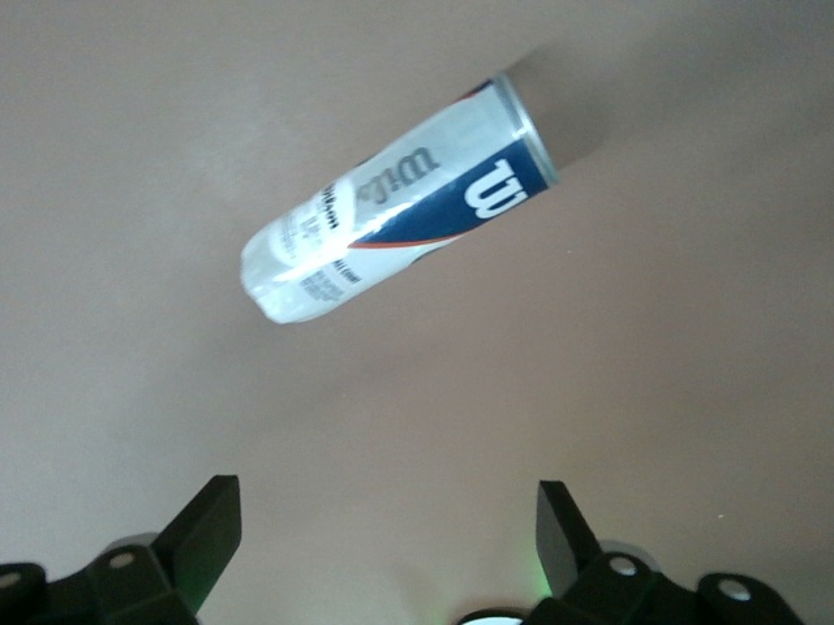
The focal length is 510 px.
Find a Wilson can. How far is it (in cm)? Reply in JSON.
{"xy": [476, 159], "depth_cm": 28.0}
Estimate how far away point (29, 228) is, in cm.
41.3
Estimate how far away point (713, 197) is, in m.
0.348
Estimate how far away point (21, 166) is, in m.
0.387
